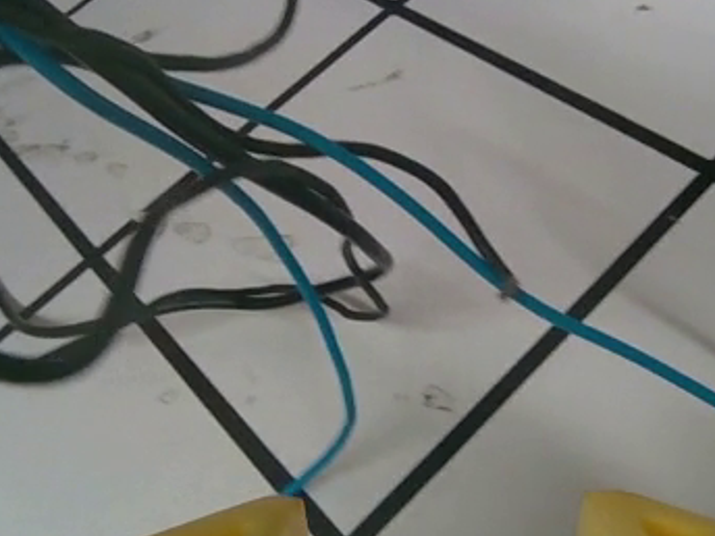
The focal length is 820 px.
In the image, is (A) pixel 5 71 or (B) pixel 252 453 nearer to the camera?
(B) pixel 252 453

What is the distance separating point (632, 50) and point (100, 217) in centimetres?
13.4

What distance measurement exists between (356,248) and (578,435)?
0.062 m

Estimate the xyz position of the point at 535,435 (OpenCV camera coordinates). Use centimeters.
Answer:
(3.1, 2.9, 14.0)

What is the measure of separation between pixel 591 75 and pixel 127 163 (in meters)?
0.119

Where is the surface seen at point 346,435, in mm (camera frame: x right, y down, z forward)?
(-2, 30, 152)

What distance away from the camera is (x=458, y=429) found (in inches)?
5.73

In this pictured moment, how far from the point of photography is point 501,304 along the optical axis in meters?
0.156

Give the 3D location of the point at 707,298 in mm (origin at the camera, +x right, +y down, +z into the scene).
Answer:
(63, 5, 142)

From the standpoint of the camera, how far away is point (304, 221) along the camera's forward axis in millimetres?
185

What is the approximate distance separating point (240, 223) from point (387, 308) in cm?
4.6

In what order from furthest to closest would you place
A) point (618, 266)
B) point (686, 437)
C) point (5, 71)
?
point (5, 71) → point (618, 266) → point (686, 437)

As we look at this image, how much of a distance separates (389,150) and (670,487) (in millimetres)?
96

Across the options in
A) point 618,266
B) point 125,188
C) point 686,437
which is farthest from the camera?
point 125,188

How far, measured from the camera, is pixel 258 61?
222mm

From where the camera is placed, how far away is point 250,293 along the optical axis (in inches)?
7.02

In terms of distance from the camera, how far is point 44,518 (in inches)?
6.49

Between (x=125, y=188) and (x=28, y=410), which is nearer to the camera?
(x=28, y=410)

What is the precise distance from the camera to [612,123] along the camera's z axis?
17.1cm

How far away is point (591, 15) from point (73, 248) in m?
0.137

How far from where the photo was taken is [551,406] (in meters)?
0.142

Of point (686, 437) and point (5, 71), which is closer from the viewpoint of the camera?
point (686, 437)

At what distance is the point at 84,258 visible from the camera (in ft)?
0.662
